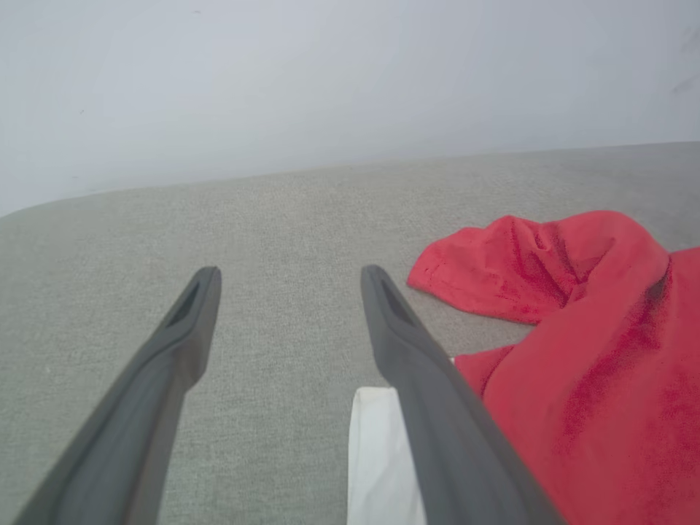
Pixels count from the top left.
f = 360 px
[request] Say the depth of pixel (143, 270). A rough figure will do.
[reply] Roughly 28 cm.
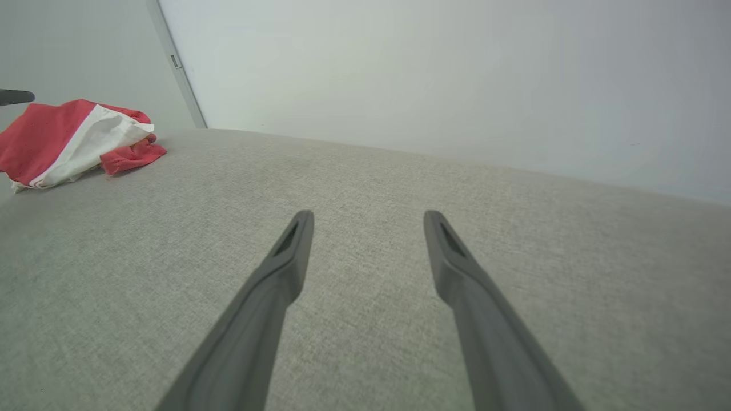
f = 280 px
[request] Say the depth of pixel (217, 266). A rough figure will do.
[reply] Roughly 18 cm.
